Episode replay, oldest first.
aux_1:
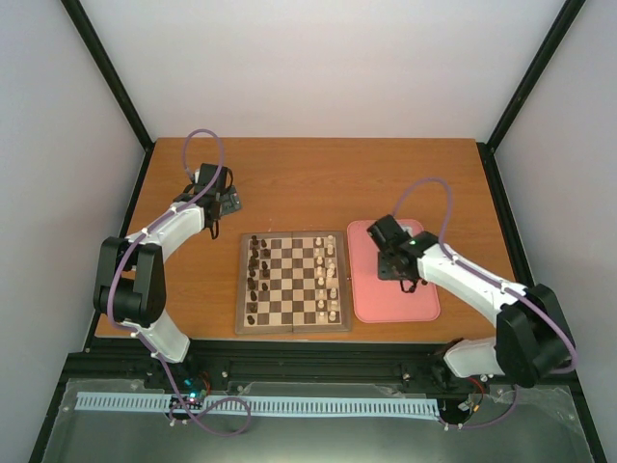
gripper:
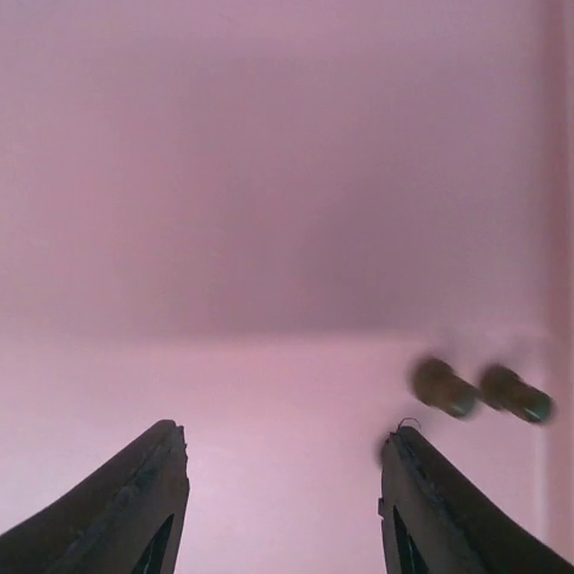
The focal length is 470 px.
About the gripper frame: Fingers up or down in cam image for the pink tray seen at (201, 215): up
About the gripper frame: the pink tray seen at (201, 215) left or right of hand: left
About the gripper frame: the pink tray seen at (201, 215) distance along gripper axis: 7.9 cm
